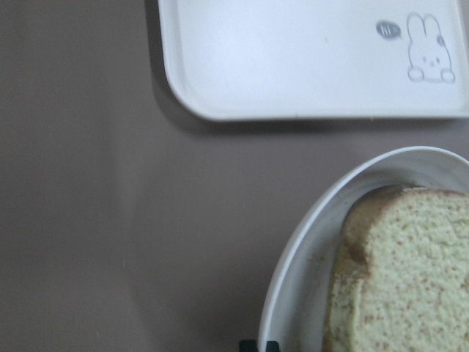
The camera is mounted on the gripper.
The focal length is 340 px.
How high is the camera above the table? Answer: Around 22.3 cm.
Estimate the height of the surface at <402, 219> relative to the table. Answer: Around 10.0 cm.
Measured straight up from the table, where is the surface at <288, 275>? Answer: Around 6.6 cm.
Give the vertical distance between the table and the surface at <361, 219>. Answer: Around 9.1 cm.
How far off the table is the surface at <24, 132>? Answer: Around 0.0 cm.
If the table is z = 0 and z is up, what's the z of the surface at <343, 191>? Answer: Around 6.9 cm.
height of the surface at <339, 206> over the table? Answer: Around 6.8 cm.
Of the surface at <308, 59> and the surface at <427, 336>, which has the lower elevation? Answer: The surface at <308, 59>.
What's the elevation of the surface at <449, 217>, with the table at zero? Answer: Around 10.2 cm.
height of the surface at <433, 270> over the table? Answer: Around 10.1 cm.
